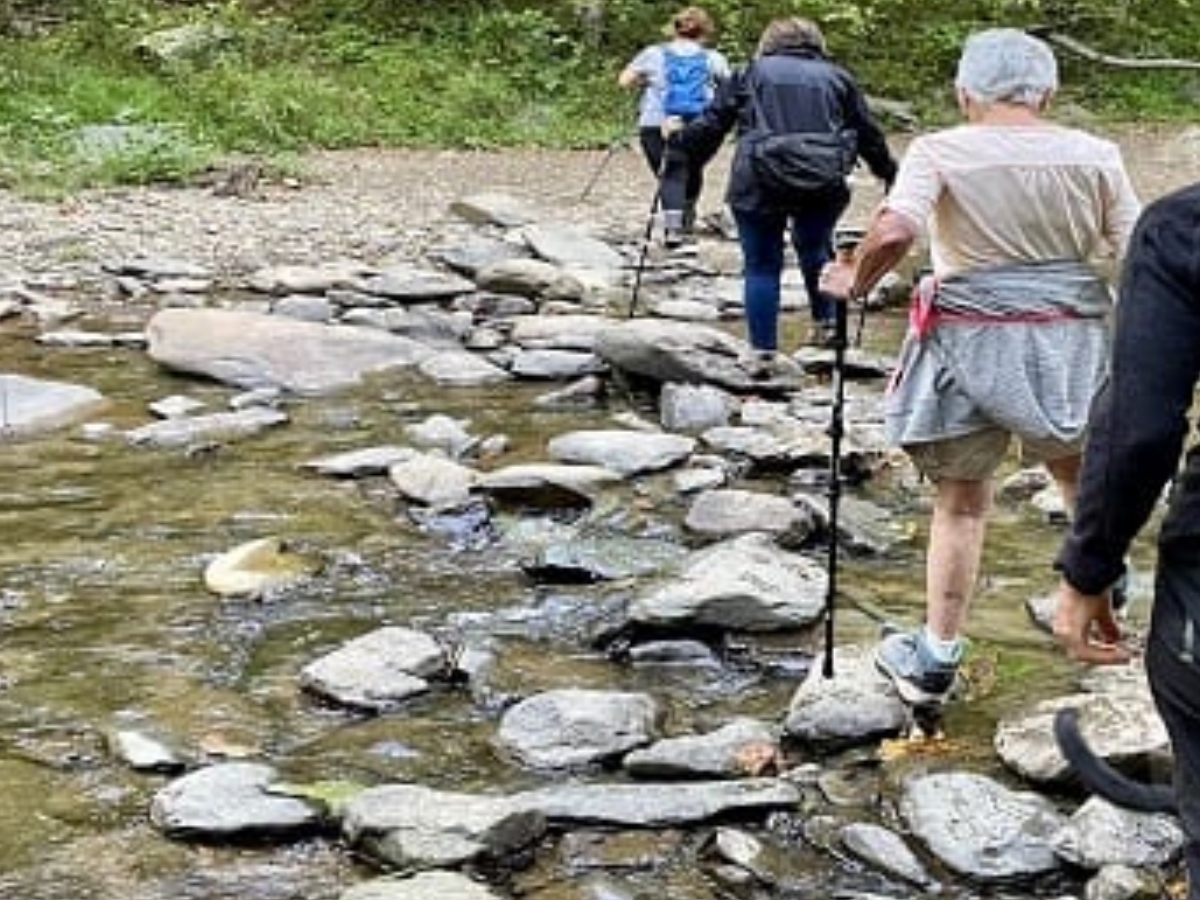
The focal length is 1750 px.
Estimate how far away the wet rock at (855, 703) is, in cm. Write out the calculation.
Edges: (783, 716), (913, 716)
Real size ≈ 39.0 cm
Apparent size = 913 - 783 = 130 px
Distance = focal length * real size / apparent size = 1750 * 39.0 / 130 = 525.0 cm
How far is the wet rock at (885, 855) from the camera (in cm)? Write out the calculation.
Edges: (838, 829), (935, 882)
Real size ≈ 28.6 cm
Apparent size = sqrt((935 - 838)^2 + (882 - 829)^2) = 111 px
Distance = focal length * real size / apparent size = 1750 * 28.6 / 111 = 450.9 cm
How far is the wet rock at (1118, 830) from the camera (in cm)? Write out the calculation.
Edges: (1059, 826), (1179, 856)
Real size ≈ 31.6 cm
Apparent size = sqrt((1179 - 1059)^2 + (856 - 826)^2) = 124 px
Distance = focal length * real size / apparent size = 1750 * 31.6 / 124 = 446.0 cm
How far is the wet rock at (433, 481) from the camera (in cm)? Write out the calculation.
Edges: (388, 469), (473, 492)
Real size ≈ 38.0 cm
Apparent size = sqrt((473 - 388)^2 + (492 - 469)^2) = 88 px
Distance = focal length * real size / apparent size = 1750 * 38.0 / 88 = 755.7 cm
